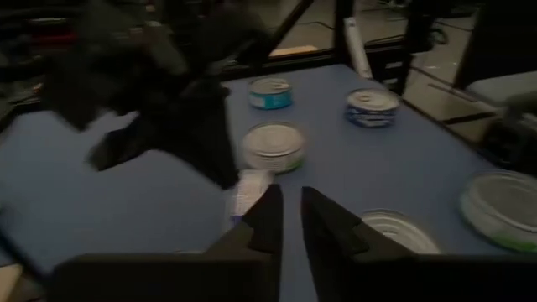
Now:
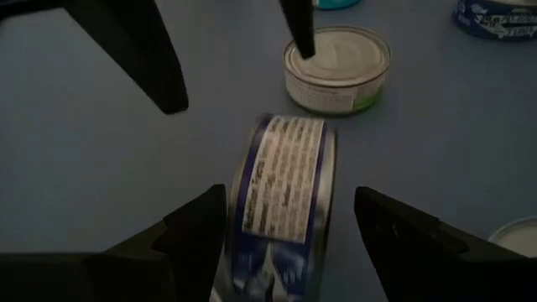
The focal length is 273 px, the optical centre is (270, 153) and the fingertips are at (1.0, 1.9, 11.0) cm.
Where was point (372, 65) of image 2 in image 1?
[294, 144]
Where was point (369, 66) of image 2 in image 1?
[292, 144]
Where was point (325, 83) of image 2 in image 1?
[267, 155]
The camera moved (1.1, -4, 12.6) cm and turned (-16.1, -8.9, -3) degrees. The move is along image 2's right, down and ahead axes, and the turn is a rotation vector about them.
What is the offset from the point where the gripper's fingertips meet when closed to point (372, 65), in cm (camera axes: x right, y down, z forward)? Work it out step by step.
Match in image 1: (294, 144)
Lens distortion: small
Corrected for the turn = (294, 144) rotated by (16.1, 8.9, 3) degrees = (343, 65)
Parallax in x = 343 - 372 = -29 px
Pixels from centre = 343 - 270 = 73 px
Depth = (focal length · move right - pixels from centre · move ahead) / parallax = (273 · 1.1 - 73 · 12.6) / (-29) = (300.3 - 919.8) / (-29) = -619.5 / (-29) = 21.4 cm
Right of the camera = (x - centre x) · depth / focal length = (372 - 270) · 21.4 / 273 = 8.0 cm
Down from the camera = (y - centre y) · depth / focal length = (65 - 153) · 21.4 / 273 = -6.9 cm
From the fingertips = (right, down, depth) - fingertips = (8.0, -6.9, 21.4) - (1.0, 1.9, 11.0) = (7.0, -8.8, 10.4) cm
Would the fingertips close on that exact spot? no
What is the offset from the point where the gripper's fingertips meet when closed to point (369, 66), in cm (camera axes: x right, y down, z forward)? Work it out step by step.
Match in image 1: (292, 144)
Lens distortion: small
Corrected for the turn = (292, 144) rotated by (16.1, 8.9, 3) degrees = (341, 65)
Parallax in x = 341 - 369 = -28 px
Pixels from centre = 341 - 270 = 71 px
Depth = (focal length · move right - pixels from centre · move ahead) / parallax = (273 · 1.1 - 71 · 12.6) / (-28) = (300.3 - 894.6) / (-28) = -594.3 / (-28) = 21.2 cm
Right of the camera = (x - centre x) · depth / focal length = (369 - 270) · 21.2 / 273 = 7.7 cm
Down from the camera = (y - centre y) · depth / focal length = (66 - 153) · 21.2 / 273 = -6.8 cm
From the fingertips = (right, down, depth) - fingertips = (7.7, -6.8, 21.2) - (1.0, 1.9, 11.0) = (6.7, -8.7, 10.2) cm
Would the fingertips close on that exact spot? no
